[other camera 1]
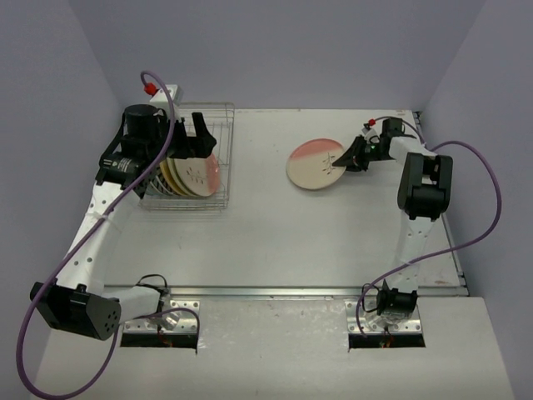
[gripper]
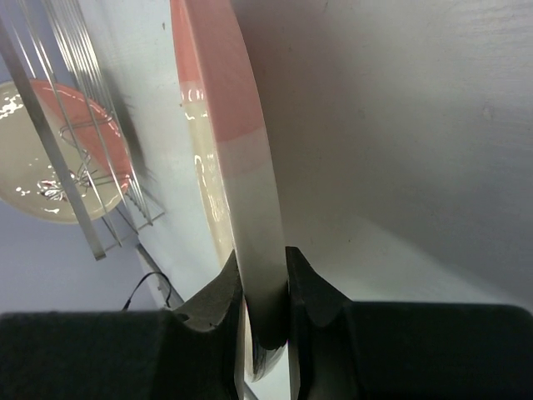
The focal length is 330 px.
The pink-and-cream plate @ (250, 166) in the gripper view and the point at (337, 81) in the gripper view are 7.5 cm apart.
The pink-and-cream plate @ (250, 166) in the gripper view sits 9.1 cm from the camera.
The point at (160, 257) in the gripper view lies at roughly 69.9 cm from the camera.
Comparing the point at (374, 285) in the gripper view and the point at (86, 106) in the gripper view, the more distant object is the point at (86, 106) in the gripper view.
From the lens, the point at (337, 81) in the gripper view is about 14.2 cm away.
